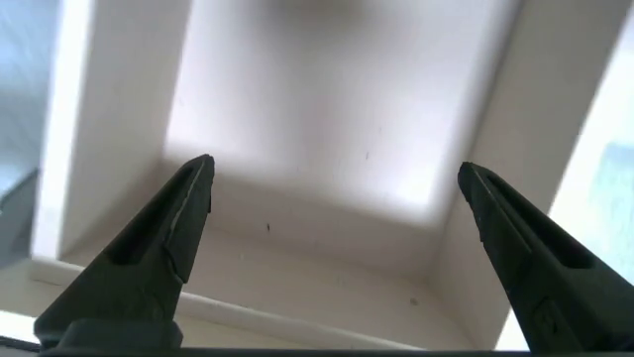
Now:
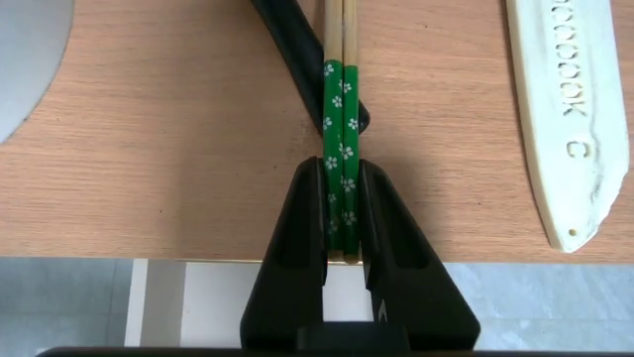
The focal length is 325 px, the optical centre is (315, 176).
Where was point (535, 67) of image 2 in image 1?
out of view
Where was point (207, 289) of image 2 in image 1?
[208, 73]
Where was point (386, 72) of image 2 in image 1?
out of view
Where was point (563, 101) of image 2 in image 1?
out of view
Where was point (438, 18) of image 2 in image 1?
out of view
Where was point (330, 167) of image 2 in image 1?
moved
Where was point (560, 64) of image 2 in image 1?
out of view
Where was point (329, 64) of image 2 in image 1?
out of view
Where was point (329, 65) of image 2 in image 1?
out of view
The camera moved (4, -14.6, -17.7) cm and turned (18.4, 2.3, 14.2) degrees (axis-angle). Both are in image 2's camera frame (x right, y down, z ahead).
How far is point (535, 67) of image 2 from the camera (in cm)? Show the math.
Match in image 1: out of view, so can't triangulate
Depth by eye ≈ 17.4 cm
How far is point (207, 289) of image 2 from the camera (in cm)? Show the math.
Match in image 1: (208, 73)
Lens distortion: small
Corrected for the turn = (208, 73) rotated by (-18.4, -2.3, -14.2) degrees = (188, 209)
Disparity in y = 209 - 289 = -80 px
Pixels from centre = 209 - 176 = 33 px
Depth = (focal length * move down - pixels from centre * move ahead) / disparity = (325 * (-14.6) - 33 * (-17.7)) / (-80) = (-4745 - (-584.1)) / (-80) = -4160.9 / (-80) = 52.0 cm
